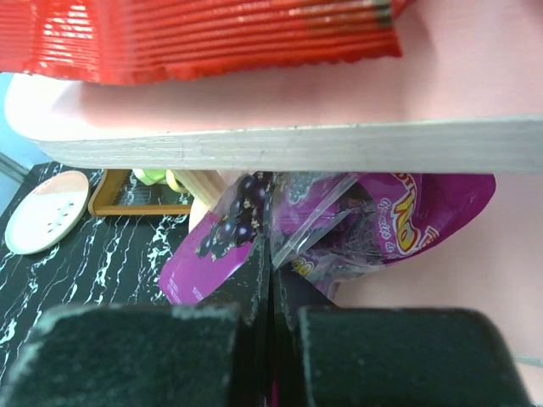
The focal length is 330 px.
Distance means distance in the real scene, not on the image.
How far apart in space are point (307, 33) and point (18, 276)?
2.606 feet

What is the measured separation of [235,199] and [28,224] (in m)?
0.743

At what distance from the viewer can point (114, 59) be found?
69mm

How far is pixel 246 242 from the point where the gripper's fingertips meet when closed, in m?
0.012

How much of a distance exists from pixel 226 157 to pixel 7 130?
91.6 centimetres

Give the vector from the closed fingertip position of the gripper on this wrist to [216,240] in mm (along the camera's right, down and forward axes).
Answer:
(-28, -2, 22)

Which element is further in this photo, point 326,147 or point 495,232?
point 495,232

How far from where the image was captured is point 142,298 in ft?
1.686

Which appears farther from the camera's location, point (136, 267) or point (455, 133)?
point (136, 267)

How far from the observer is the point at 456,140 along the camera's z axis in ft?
0.205

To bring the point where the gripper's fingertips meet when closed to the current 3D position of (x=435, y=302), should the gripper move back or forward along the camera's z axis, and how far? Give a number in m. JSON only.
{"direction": "forward", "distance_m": 0.048}

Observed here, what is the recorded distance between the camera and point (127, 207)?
60.9 cm

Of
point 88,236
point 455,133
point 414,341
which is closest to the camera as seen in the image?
point 414,341

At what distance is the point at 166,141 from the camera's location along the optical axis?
0.091 meters

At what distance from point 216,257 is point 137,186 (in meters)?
0.563

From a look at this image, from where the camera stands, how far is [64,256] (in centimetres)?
62.7

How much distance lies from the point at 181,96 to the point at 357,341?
8.4cm

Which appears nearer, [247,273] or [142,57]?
[142,57]

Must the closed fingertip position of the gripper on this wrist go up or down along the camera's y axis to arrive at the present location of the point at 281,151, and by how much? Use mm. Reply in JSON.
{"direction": "up", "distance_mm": 33}

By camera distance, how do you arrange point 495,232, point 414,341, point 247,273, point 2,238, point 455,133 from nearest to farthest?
1. point 414,341
2. point 455,133
3. point 247,273
4. point 495,232
5. point 2,238

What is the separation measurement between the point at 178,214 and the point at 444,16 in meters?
0.557

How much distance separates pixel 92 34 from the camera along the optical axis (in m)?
0.070

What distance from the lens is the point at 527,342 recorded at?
170 millimetres

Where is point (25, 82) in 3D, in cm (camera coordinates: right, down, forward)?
(-11.1, -5.5, 14.5)

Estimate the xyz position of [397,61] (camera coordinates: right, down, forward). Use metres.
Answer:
(0.027, -0.032, 0.072)

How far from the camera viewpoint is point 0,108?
69.3 centimetres

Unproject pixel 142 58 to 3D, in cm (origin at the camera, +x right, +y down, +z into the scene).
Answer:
(-2.6, -2.9, 6.4)
